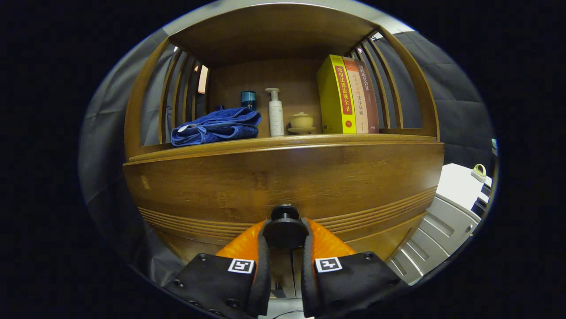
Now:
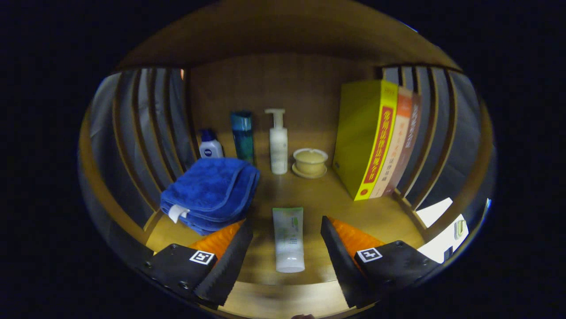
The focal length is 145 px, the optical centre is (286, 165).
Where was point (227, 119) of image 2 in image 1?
[234, 98]
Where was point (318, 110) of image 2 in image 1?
[306, 88]
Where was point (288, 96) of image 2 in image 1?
[282, 80]
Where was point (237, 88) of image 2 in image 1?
[244, 77]
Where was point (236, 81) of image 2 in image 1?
[243, 72]
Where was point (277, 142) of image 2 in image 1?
[274, 108]
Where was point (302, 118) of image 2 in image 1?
[294, 94]
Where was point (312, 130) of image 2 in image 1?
[304, 103]
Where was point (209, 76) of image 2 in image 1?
[223, 70]
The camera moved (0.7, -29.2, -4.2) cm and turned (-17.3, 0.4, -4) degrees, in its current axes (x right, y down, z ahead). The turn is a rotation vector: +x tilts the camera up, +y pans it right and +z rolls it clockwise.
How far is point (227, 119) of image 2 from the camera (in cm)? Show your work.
Same point in image 1: (234, 98)
Lens distortion: too large to triangulate
Depth by eye ≈ 43.4 cm
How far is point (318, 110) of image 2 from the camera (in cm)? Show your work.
Same point in image 1: (306, 88)
Lens distortion: too large to triangulate
Depth by eye ≈ 42.8 cm
